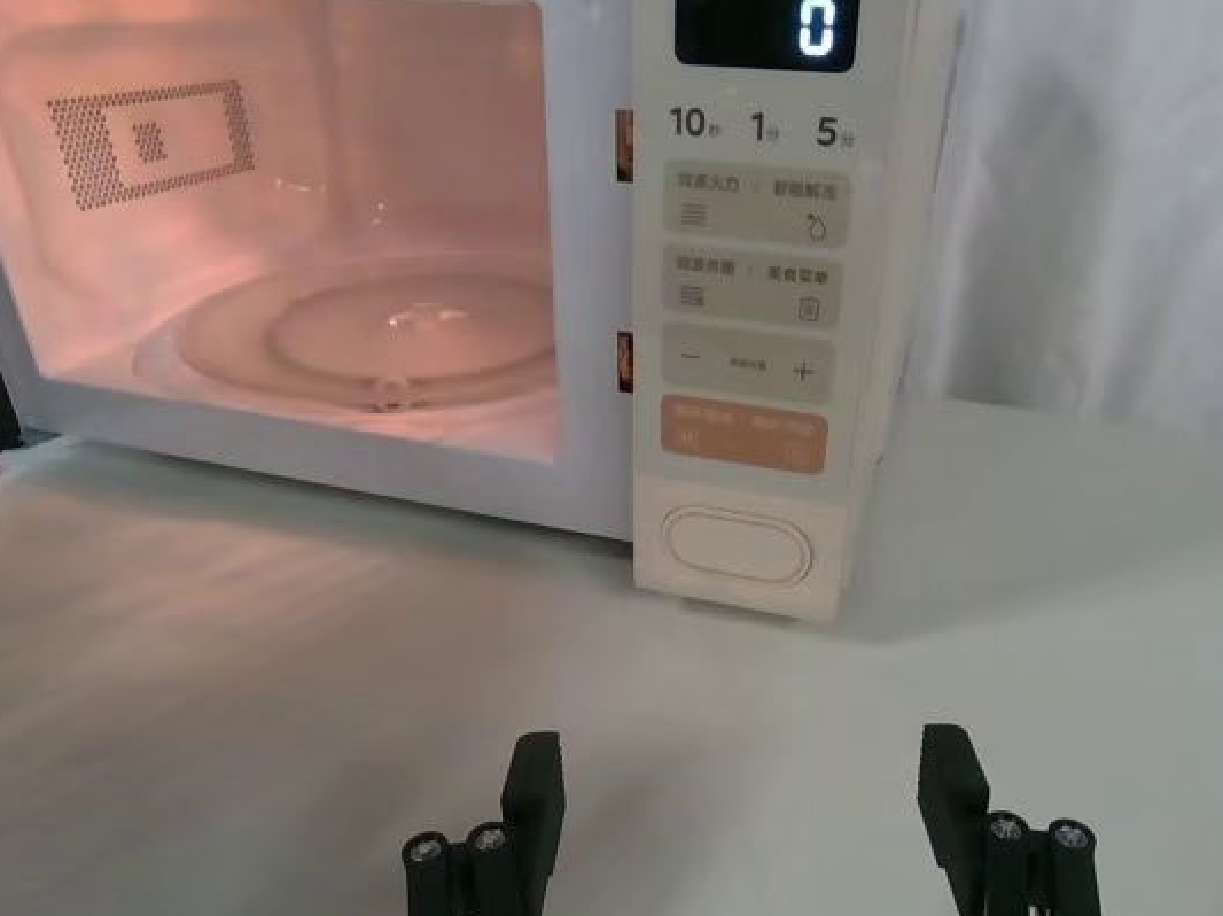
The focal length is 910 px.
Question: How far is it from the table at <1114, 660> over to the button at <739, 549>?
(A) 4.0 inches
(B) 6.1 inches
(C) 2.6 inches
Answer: (B)

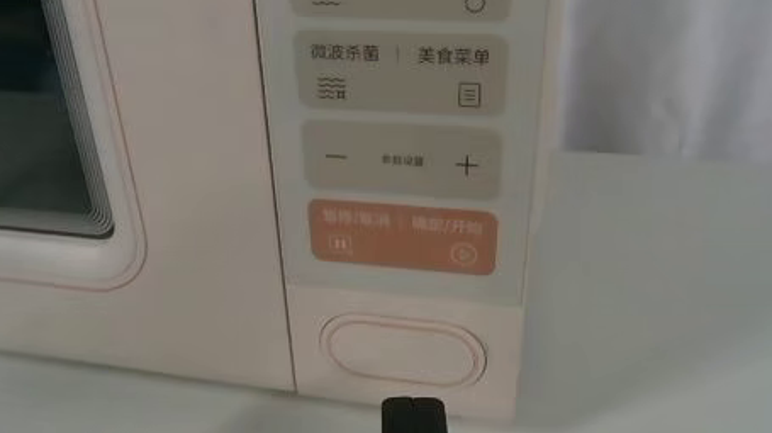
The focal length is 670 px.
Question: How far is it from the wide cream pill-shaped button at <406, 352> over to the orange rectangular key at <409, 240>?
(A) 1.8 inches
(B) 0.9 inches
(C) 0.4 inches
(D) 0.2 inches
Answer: (A)

